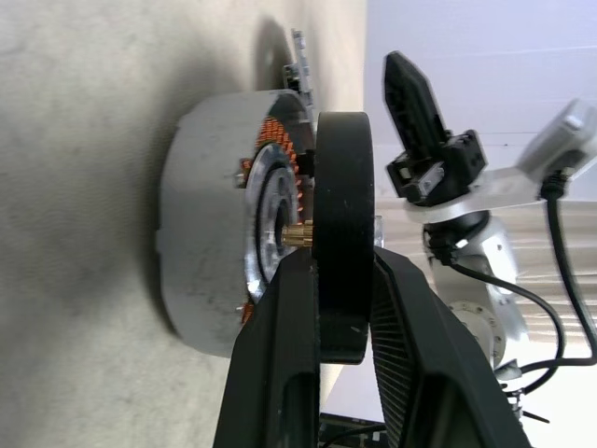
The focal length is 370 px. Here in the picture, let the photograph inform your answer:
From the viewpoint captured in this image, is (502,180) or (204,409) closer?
(204,409)

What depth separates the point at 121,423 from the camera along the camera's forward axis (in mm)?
91

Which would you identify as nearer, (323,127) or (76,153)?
(76,153)

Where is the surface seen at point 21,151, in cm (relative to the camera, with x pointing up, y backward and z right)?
(1.3, -6.5, -5.0)

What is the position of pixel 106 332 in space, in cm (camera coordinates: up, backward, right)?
(-2.6, -8.6, -4.6)

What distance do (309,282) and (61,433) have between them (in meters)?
0.060

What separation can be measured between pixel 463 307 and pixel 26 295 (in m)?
0.279

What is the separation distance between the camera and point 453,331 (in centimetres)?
6.5

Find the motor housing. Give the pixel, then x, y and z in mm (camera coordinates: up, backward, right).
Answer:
(201, 234), at (-2, -95, -25)

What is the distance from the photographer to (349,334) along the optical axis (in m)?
0.091

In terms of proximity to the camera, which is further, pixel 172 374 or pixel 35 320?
pixel 172 374

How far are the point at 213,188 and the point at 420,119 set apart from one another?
0.168 meters

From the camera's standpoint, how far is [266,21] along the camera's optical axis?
17.6 centimetres

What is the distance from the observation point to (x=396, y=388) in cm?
6.5

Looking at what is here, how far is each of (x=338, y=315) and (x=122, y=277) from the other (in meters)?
0.054

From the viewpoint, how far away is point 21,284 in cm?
6.6

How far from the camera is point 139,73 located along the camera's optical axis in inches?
3.63

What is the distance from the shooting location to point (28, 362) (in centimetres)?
6.8
